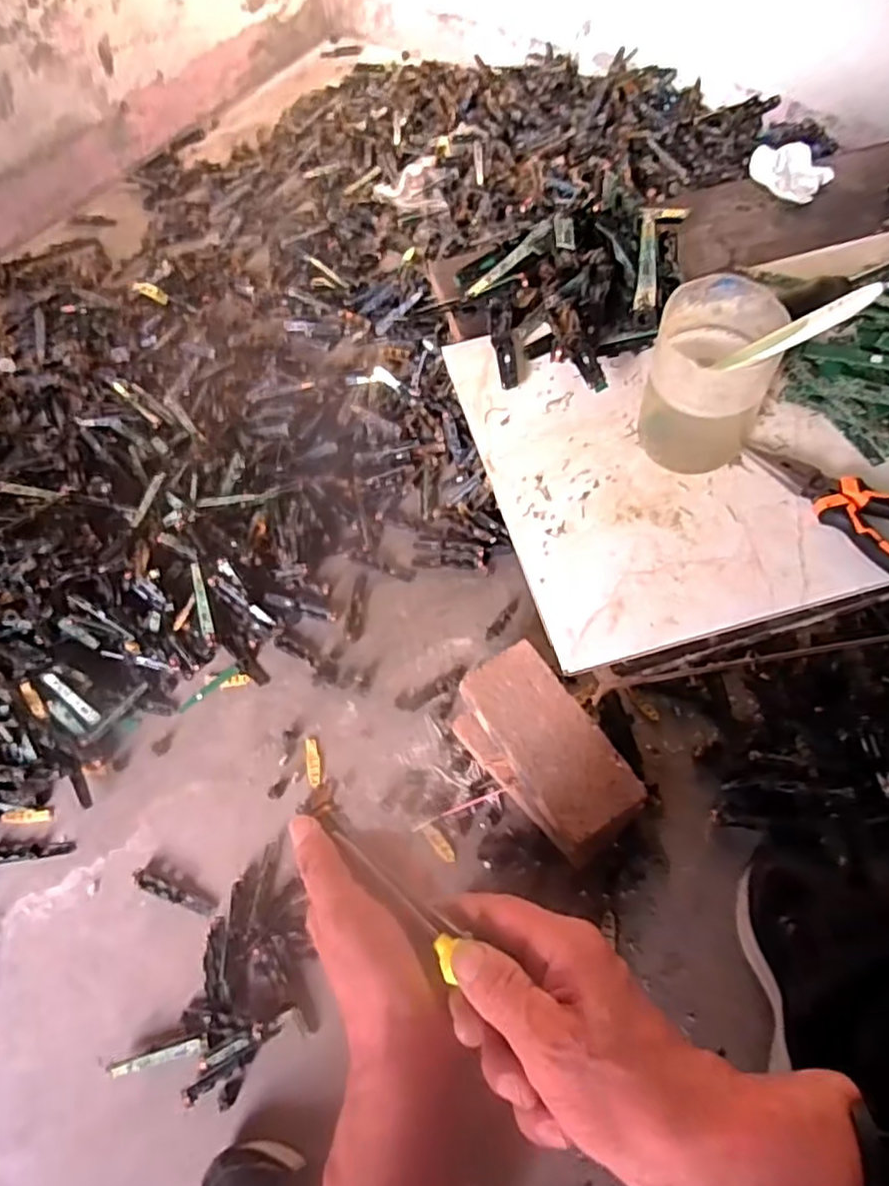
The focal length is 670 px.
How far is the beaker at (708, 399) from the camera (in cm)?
45.3
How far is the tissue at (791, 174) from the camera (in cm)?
63.1
